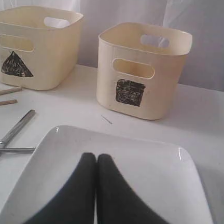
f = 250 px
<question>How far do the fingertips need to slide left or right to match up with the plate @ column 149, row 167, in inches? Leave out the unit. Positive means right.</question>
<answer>3.3</answer>
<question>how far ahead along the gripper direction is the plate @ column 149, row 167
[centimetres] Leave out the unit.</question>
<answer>22.7</answer>
